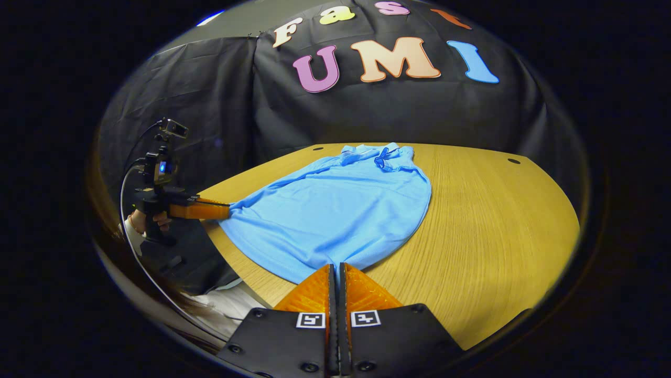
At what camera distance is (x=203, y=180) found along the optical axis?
75.1 cm

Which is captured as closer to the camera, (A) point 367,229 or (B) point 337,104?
(A) point 367,229

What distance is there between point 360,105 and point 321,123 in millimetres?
245

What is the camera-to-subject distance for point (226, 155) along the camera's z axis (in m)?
0.805

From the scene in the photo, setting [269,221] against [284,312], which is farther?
[269,221]

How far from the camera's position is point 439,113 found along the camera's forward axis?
0.531 metres

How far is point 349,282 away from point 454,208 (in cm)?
20.6

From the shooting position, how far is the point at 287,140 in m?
0.963

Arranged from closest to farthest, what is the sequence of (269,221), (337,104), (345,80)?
1. (269,221)
2. (345,80)
3. (337,104)

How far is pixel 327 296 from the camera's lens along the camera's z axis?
0.089 meters

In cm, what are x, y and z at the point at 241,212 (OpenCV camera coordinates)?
(-18.1, 4.1, 28.3)

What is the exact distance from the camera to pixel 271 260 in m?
0.173

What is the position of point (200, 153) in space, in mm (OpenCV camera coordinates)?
(-770, -263, 694)

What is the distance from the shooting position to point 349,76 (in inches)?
23.77

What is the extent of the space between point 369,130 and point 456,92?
1.568 feet

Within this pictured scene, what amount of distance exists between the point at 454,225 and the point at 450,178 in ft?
0.583

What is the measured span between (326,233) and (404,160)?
339mm

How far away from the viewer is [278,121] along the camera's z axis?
2.976ft

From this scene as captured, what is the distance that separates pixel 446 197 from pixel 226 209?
0.401 metres

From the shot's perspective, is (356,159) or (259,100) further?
(259,100)

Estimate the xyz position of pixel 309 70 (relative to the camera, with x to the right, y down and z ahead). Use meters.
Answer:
(-0.139, -0.735, 0.647)

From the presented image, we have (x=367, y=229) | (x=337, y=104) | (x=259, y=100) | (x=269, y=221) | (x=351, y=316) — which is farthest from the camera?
(x=259, y=100)

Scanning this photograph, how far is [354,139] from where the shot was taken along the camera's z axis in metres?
0.807
